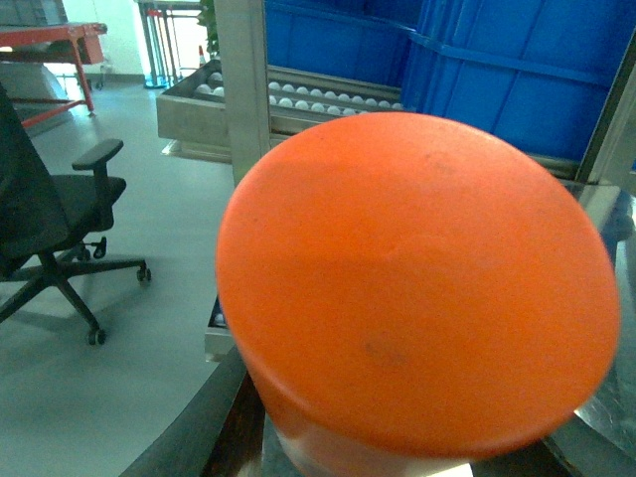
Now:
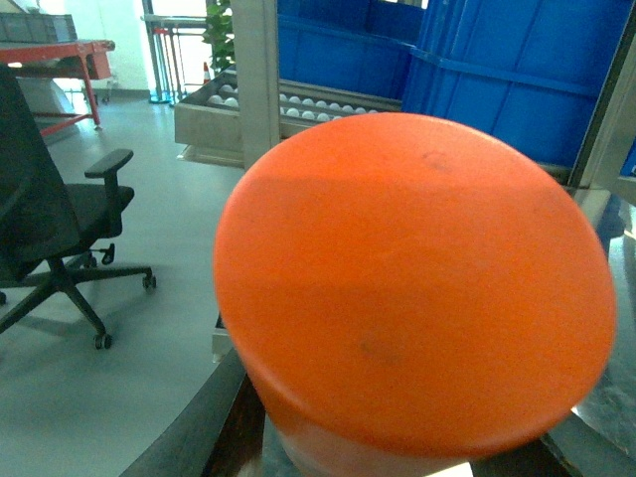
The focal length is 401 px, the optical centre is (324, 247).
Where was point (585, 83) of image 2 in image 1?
[596, 72]
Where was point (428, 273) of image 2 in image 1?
moved
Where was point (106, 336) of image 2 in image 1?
[100, 331]
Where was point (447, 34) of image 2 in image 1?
[449, 18]
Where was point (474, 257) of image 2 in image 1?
moved
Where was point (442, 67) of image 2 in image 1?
[444, 54]
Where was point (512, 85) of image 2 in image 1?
[518, 74]
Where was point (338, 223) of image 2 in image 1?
moved
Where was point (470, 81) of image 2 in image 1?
[473, 70]
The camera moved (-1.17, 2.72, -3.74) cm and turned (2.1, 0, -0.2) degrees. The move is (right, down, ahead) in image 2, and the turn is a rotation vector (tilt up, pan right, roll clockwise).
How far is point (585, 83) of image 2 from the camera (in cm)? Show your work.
Match in image 1: (596, 72)
Lens distortion: small
With the camera's turn undone = (596, 72) rotated by (-2.1, 0, 0.2) degrees = (592, 90)
Parallax in x = 592 - 585 = 7 px, too small to triangulate
Estimated depth ~ 73.9 cm
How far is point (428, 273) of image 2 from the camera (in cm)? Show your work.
Match in image 1: it moved, so can't triangulate
Estimated depth ~ 6.0 cm
